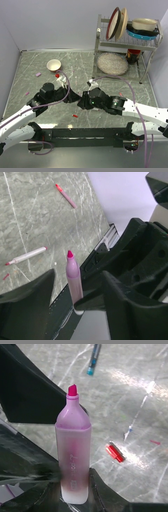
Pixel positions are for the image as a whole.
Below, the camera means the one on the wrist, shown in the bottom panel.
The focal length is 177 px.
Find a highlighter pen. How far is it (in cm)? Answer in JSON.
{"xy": [73, 452], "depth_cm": 12.0}
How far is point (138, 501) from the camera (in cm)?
30.0
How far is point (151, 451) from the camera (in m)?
0.284
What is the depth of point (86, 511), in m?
0.355
